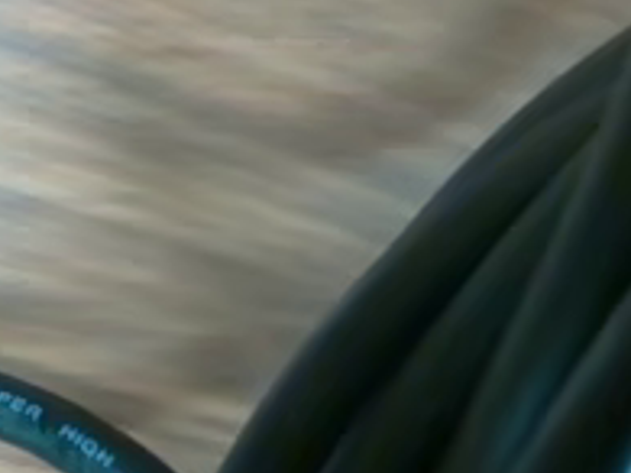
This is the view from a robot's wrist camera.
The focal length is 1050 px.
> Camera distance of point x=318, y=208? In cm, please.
11.1 centimeters
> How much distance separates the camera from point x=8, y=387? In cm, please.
10.4 centimeters
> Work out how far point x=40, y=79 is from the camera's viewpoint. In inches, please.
4.0 inches
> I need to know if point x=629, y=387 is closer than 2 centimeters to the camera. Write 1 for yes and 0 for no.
0
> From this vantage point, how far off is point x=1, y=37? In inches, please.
3.9 inches
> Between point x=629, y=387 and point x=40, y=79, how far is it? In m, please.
0.064 meters
